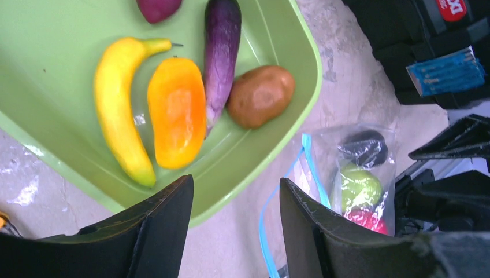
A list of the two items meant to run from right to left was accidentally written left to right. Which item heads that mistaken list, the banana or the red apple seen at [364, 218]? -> the banana
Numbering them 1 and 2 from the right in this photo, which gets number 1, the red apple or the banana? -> the red apple
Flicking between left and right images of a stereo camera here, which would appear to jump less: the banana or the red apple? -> the red apple
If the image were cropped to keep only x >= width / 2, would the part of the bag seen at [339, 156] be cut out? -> no
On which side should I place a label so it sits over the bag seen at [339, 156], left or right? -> right
